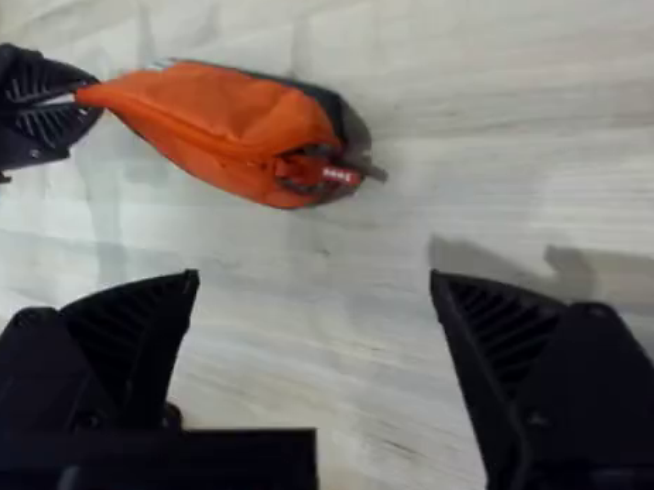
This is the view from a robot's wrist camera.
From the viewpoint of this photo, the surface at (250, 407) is 43.8 centimetres away.
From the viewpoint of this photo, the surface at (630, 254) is 25.2 centimetres away.
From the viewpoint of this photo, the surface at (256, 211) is 41.2 centimetres away.
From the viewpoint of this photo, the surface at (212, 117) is 31.6 centimetres away.
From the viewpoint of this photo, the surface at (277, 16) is 38.1 centimetres away.
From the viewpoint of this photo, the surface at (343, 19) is 34.4 centimetres away.
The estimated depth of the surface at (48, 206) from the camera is 65.1 centimetres.
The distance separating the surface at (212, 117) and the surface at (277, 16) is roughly 11.7 centimetres.
